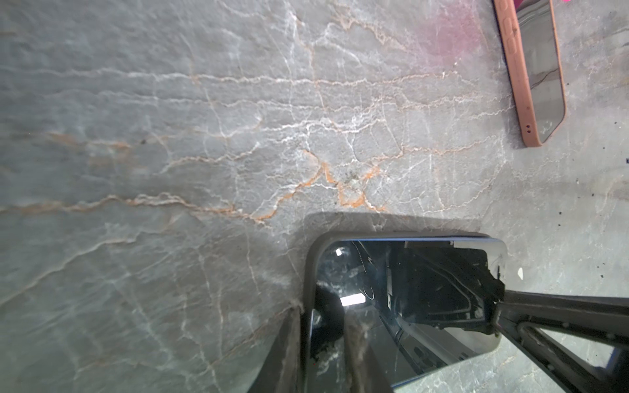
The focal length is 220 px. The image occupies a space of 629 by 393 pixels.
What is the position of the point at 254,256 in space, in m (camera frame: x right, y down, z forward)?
(-0.028, 0.024, 0.091)

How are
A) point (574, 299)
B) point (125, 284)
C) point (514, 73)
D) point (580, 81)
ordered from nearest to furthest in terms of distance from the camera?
1. point (125, 284)
2. point (574, 299)
3. point (514, 73)
4. point (580, 81)

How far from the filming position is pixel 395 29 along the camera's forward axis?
0.12 metres

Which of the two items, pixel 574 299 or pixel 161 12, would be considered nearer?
pixel 161 12

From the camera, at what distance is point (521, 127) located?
0.19 m

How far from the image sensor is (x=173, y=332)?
7.8 centimetres

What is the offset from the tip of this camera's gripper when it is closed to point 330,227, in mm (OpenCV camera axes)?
(5, -36, 13)

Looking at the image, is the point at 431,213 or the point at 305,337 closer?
the point at 305,337

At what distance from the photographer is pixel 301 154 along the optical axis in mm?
100

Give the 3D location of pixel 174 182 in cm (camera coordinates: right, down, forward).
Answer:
(-5.2, -0.4, 7.8)

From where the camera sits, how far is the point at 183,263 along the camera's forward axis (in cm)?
7.9

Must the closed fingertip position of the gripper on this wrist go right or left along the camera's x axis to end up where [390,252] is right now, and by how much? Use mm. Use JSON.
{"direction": "right", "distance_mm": 36}

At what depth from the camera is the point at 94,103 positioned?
0.222 ft

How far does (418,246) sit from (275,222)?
0.08m

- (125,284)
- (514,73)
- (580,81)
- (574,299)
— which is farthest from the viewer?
(580,81)

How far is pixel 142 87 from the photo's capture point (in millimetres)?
73

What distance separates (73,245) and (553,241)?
36.2 centimetres

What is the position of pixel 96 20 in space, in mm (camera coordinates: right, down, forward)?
(-70, -50, 68)

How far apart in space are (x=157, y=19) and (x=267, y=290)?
0.332 ft

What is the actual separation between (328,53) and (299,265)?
3.71 inches

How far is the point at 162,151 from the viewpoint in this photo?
7.6cm

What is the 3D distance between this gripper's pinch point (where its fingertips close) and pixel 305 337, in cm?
1.1

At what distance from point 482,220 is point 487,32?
0.14 meters

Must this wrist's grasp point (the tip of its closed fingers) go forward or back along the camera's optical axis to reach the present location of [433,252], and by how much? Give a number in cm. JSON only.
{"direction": "forward", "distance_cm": 3.3}

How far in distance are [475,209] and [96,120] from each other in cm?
21.1

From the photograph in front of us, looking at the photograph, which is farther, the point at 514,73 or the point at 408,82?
the point at 514,73

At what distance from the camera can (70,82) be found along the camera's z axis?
65 millimetres
